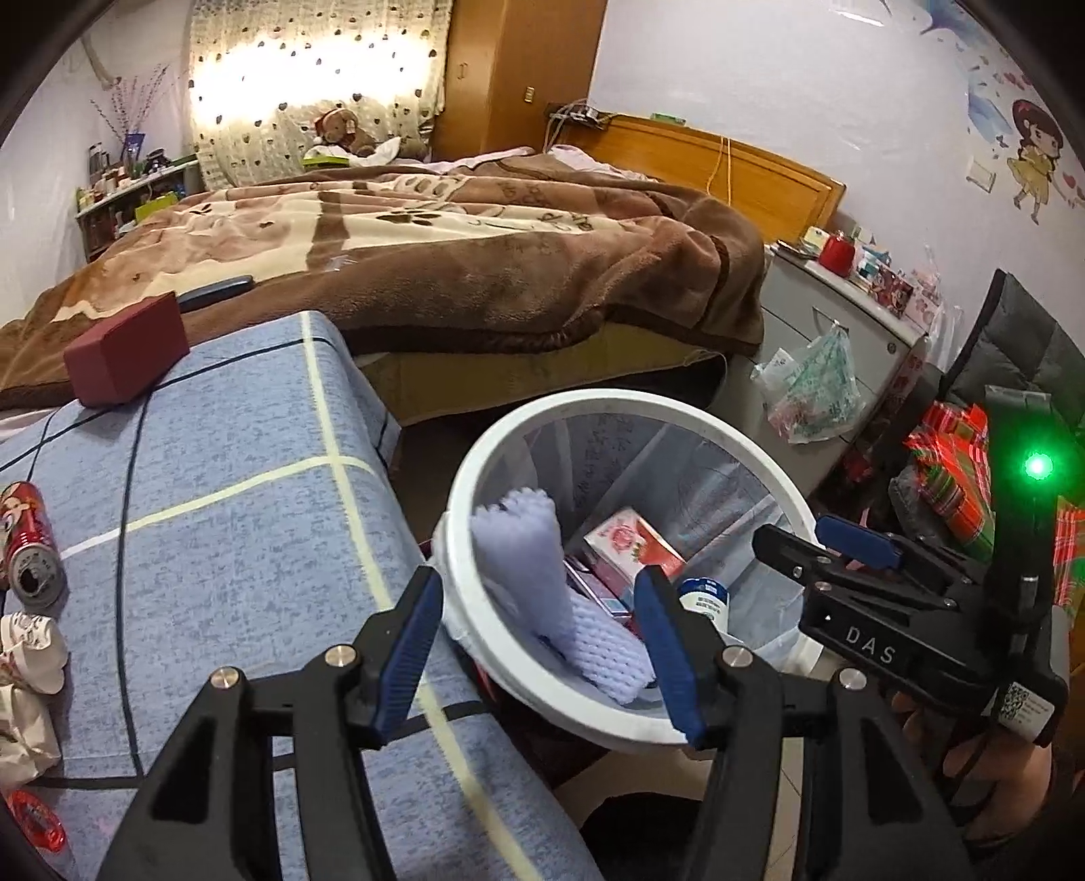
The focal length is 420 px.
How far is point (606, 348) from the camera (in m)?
0.735
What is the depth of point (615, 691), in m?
0.233
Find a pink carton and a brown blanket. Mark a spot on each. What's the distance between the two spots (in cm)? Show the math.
Pink carton: at (623, 543), depth ≈ 31.7 cm
Brown blanket: at (514, 255), depth ≈ 60.3 cm
Offset across the image ≈ 41.1 cm
Depth offset = 60.3 - 31.7 = 28.6 cm
Straight-line distance = √(offset across the image² + depth offset²) = √(41.1² + 28.6²) = 50.1 cm
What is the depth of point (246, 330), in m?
0.310
